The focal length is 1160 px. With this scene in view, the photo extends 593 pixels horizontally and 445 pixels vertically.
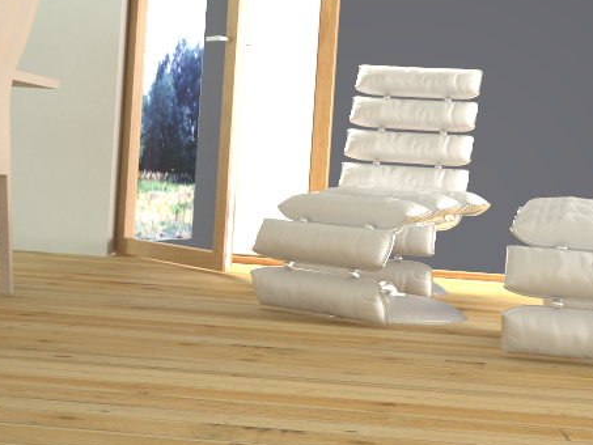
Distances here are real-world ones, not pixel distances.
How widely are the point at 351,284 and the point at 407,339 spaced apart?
0.32 meters

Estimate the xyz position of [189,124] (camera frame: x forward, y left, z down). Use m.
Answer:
(5.27, 0.48, -0.44)

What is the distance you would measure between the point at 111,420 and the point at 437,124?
127 inches

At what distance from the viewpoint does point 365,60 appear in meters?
5.57

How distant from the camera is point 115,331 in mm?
3164

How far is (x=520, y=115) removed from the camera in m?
5.47

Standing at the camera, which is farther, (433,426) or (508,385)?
(508,385)

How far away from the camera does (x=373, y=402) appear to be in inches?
93.0

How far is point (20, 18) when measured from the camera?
149 inches

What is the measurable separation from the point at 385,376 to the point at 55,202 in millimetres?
3299

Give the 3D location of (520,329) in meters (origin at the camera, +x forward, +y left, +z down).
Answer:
(3.01, -0.59, 0.28)

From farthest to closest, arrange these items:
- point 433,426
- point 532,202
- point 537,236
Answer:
point 532,202, point 537,236, point 433,426

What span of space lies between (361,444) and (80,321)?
153cm

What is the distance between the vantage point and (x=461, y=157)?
4.97 m

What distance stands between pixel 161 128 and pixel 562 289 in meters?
2.86

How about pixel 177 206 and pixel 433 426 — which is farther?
pixel 177 206

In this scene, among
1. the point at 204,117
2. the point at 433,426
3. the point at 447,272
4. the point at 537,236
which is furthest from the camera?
the point at 447,272

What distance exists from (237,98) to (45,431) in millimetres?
3155

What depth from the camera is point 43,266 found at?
16.2 ft

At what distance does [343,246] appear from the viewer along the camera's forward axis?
3.56 metres

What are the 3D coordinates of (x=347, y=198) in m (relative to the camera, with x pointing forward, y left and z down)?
(3.77, -0.17, -0.08)

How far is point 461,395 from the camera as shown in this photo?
8.14 feet
